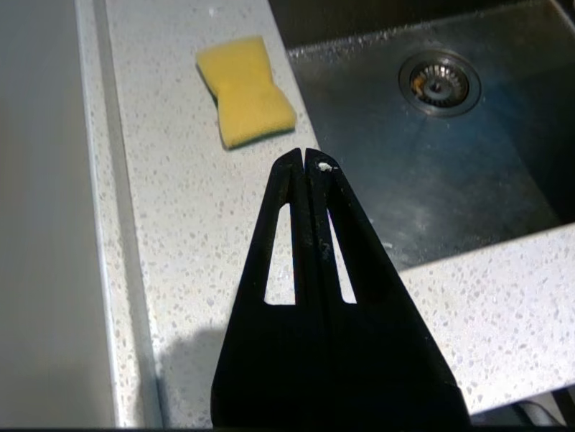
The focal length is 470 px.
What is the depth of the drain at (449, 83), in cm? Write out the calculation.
Actual span ≈ 11.5 cm
Edges: (399, 83), (479, 83)
Span in the image = 479 - 399 = 80 px
Distance = focal length × actual span / span in the image = 470 × 11.5 / 80 = 67.6 cm
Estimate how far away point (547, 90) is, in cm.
66.8
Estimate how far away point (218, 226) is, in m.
0.380
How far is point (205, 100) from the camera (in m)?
0.435
